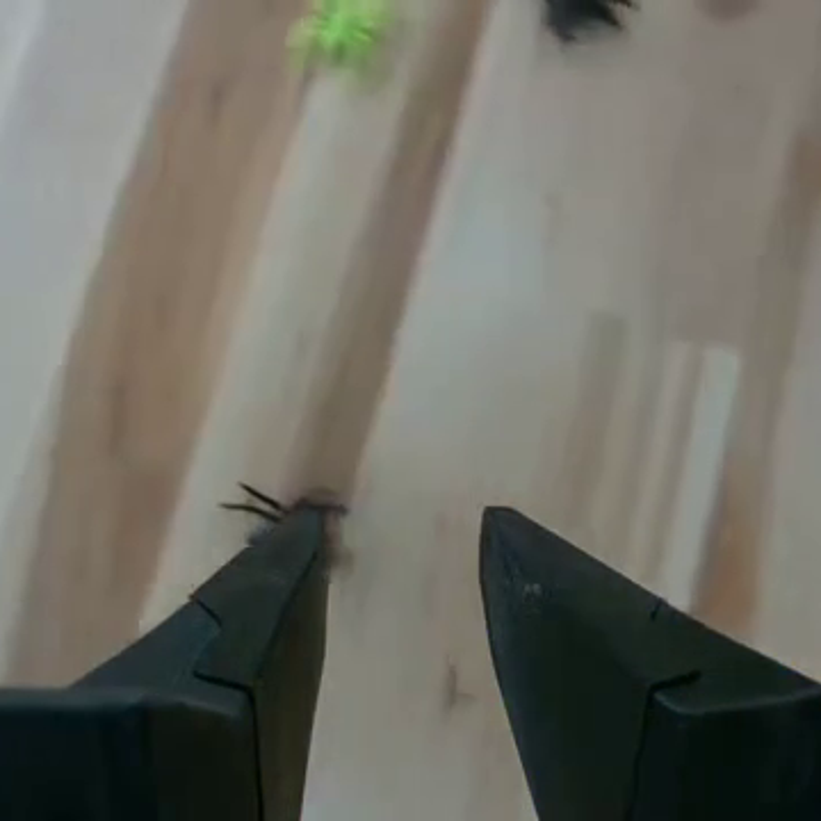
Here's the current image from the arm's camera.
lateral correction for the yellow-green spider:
Left
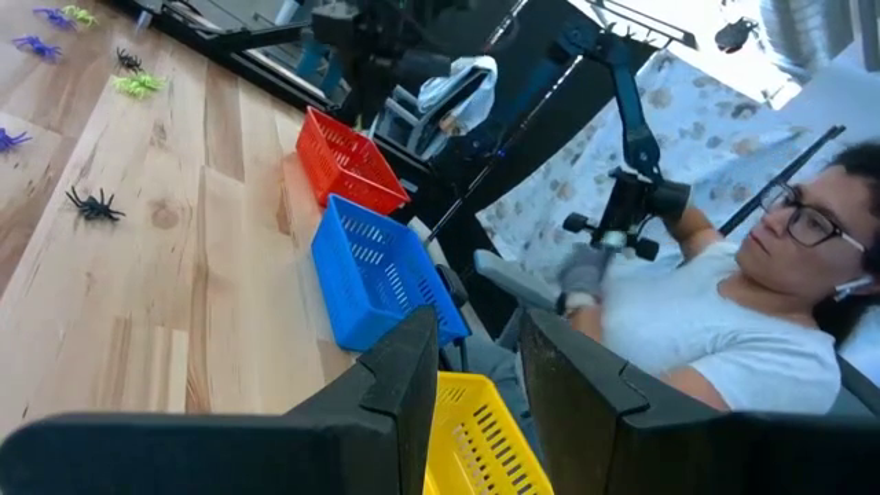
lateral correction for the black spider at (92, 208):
Left
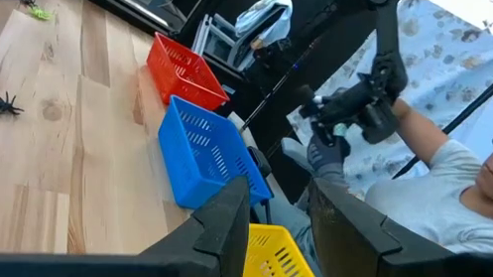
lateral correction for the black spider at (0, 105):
Left
